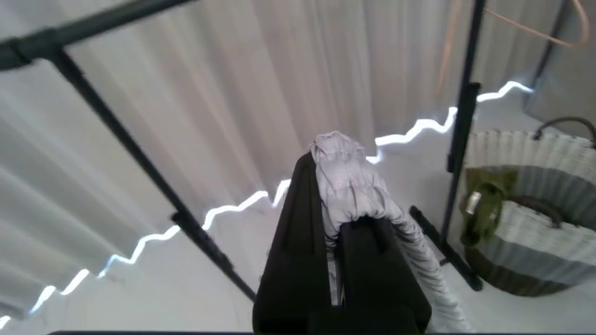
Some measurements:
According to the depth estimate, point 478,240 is eighty-three centimetres from the camera.
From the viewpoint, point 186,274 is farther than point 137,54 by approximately thirty-nine centimetres.
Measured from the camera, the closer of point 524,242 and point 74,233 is point 524,242.
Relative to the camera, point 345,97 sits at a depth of one hundred forty-two centimetres.
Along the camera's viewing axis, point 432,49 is one hundred forty-two centimetres out.
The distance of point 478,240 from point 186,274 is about one hundred twenty-one centimetres.
